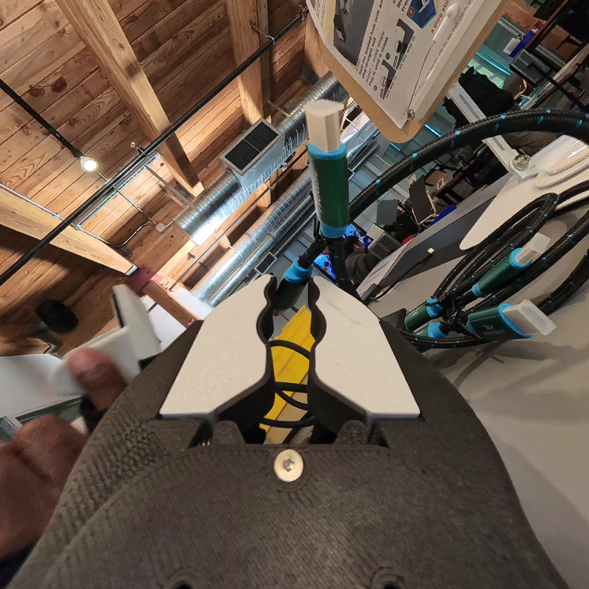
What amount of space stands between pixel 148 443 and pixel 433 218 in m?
3.244

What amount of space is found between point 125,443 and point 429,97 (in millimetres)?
413

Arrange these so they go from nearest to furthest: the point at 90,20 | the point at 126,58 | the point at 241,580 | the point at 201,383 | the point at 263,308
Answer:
the point at 241,580, the point at 201,383, the point at 263,308, the point at 90,20, the point at 126,58

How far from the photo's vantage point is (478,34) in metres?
0.238

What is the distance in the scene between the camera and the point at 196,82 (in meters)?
2.431

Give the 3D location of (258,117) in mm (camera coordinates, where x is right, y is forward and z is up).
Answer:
(-450, 3086, 2216)

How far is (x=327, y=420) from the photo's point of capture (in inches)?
2.90

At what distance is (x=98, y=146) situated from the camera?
83.70 inches

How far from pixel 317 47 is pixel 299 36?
0.253 meters

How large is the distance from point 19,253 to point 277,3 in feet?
11.471

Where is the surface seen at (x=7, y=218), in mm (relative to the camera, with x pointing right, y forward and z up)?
(-1886, 1622, 498)

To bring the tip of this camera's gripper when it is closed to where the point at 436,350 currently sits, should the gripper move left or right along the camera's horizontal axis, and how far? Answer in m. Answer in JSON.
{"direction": "right", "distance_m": 0.118}

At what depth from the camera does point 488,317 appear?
12.9 cm

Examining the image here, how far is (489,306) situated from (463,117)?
3.362m

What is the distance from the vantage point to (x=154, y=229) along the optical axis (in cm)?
321.1

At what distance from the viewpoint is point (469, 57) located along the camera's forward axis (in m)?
0.257

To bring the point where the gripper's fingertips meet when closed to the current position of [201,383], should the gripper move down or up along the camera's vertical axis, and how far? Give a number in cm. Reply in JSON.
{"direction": "down", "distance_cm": 3.4}

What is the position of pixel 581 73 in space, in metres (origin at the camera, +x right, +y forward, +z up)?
(3.032, 2.608, 2.336)

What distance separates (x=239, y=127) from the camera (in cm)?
335.1

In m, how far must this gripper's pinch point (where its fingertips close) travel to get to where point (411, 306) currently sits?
0.233

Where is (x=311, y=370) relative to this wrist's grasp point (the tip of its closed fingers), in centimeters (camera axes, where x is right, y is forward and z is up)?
(0.6, -7.0, -3.1)

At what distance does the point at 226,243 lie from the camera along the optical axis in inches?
190.96

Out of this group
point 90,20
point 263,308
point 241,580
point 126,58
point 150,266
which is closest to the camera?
point 241,580

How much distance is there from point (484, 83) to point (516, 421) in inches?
154.06

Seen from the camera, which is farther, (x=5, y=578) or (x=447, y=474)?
(x=5, y=578)

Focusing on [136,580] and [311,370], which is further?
[311,370]
